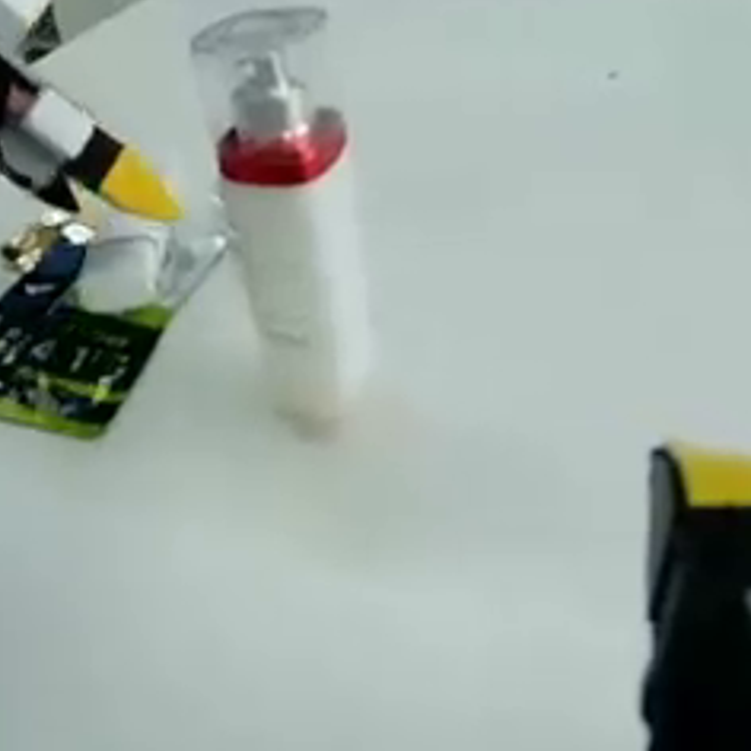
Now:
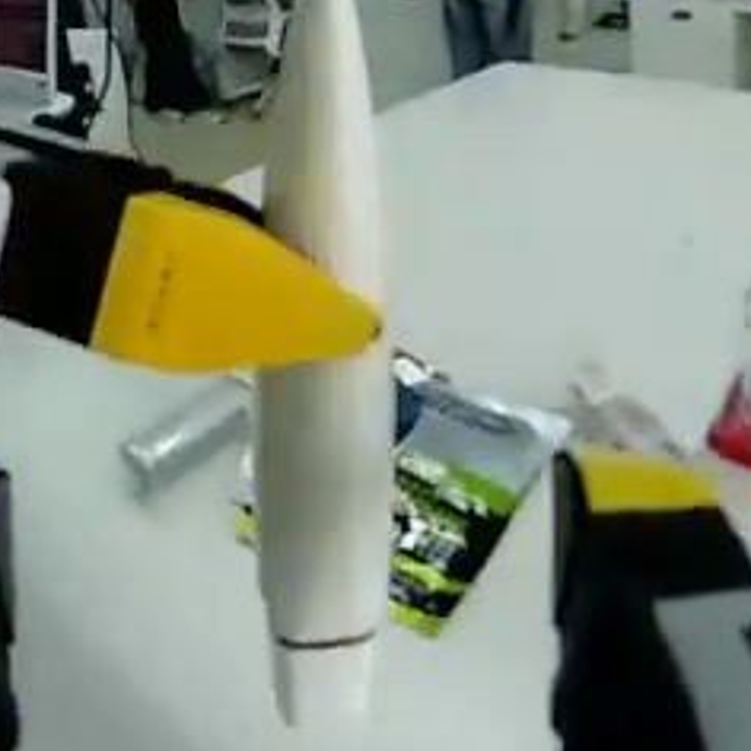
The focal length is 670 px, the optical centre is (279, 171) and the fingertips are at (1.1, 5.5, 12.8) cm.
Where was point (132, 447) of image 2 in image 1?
out of view
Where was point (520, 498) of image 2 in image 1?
[173, 311]
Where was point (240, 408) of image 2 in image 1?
out of view
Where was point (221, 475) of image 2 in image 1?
out of view
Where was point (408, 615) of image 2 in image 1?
[70, 427]
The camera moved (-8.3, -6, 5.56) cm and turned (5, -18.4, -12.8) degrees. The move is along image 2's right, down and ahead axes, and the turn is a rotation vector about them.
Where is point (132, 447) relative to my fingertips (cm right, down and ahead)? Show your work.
Same point in image 1: out of view, so can't triangulate
Estimated depth ≈ 32.7 cm
Right of the camera ≈ -7.8 cm
Down from the camera ≈ 14.6 cm
From the fingertips = (right, down, depth) - fingertips = (-7.8, 14.6, 32.7) - (1.1, 5.5, 12.8) = (-8.9, 9.1, 19.9) cm
Between the fingers? no
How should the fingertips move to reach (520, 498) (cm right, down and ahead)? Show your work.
Same point in image 1: (173, 311)
Lens distortion: too large to triangulate
Estimated depth ≈ 28.9 cm
Right of the camera ≈ 12.0 cm
Down from the camera ≈ 16.3 cm
From the fingertips = (right, down, depth) - fingertips = (12.0, 16.3, 28.9) - (1.1, 5.5, 12.8) = (10.9, 10.8, 16.1) cm
Between the fingers? no
